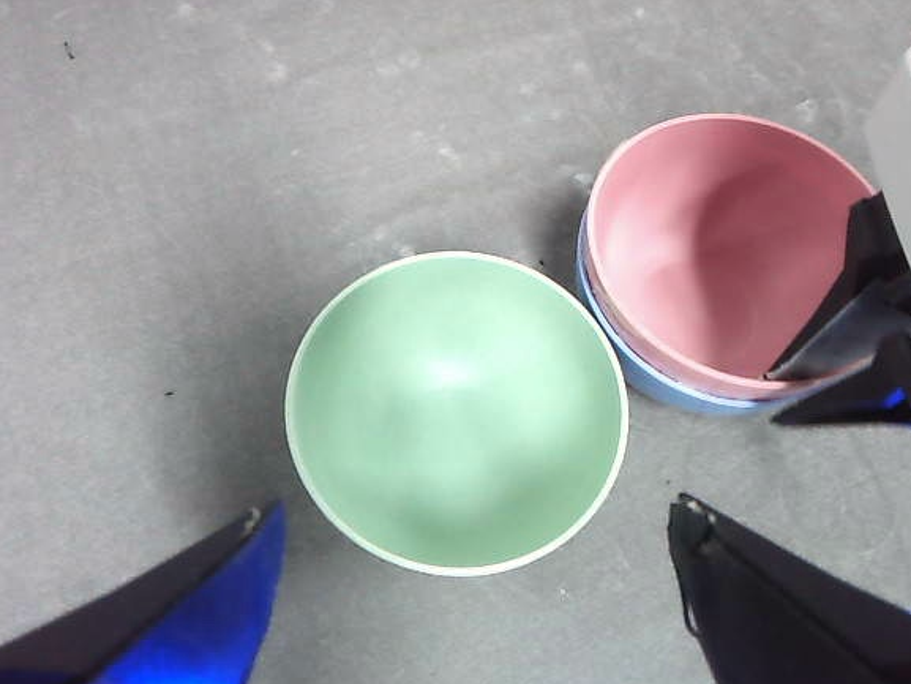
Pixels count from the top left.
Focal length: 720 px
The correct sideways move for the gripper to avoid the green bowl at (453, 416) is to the right.
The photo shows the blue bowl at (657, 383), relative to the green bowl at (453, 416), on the right.
